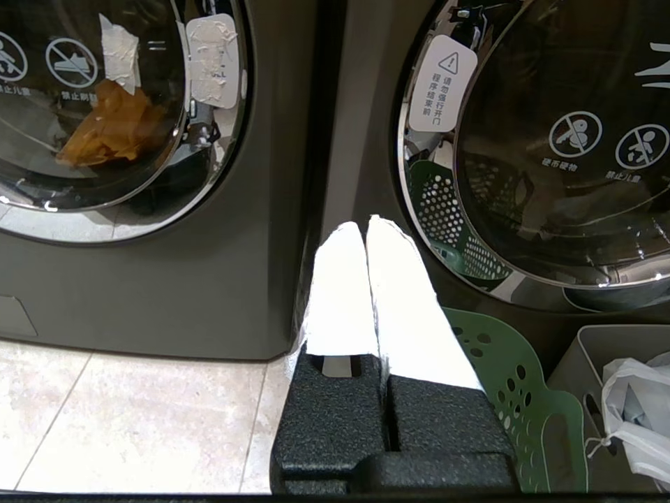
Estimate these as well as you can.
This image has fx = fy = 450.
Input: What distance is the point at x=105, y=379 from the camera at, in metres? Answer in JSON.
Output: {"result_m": 0.826}
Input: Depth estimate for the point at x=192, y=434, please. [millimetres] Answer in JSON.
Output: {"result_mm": 770}
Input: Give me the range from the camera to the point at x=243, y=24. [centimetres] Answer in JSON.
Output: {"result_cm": 47.2}
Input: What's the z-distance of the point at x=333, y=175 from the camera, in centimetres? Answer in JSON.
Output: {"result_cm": 59.1}
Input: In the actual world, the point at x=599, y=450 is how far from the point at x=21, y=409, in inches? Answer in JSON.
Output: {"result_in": 35.2}
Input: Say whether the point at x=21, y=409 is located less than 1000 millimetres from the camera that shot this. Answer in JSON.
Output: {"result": true}
